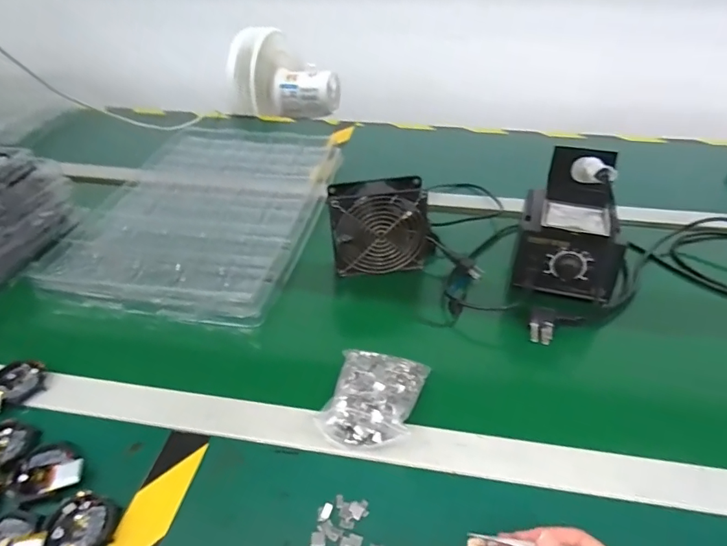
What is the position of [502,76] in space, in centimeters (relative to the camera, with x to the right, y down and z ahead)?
(55.0, -77.8, 185.7)

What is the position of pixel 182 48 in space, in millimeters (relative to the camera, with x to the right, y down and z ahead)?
(-679, -842, 1761)

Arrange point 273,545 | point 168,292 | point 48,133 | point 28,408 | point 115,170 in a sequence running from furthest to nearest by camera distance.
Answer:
point 48,133, point 115,170, point 168,292, point 28,408, point 273,545

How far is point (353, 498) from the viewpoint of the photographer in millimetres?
388

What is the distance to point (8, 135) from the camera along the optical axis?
1.020m

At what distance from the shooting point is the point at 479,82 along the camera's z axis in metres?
1.872

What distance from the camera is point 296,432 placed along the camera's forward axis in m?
0.414

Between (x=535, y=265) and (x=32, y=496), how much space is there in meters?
0.549

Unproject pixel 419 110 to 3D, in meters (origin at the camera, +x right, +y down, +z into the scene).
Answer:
(0.241, -0.698, 2.019)

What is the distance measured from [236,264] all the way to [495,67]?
5.251 ft

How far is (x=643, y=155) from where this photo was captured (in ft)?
3.284

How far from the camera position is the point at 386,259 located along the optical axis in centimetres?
61.9

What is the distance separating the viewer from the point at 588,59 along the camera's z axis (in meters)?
1.679

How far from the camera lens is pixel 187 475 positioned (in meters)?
0.406

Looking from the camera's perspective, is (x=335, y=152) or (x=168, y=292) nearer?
(x=168, y=292)

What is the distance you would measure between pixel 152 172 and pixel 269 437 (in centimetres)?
59.8

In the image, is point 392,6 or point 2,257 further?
point 392,6

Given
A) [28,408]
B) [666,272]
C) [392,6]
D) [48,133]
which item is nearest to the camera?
[28,408]

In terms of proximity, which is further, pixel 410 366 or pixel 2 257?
pixel 2 257

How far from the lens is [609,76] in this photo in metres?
1.661

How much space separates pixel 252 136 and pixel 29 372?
23.83 inches

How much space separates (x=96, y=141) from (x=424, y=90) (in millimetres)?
1333

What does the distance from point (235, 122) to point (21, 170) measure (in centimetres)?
54.1
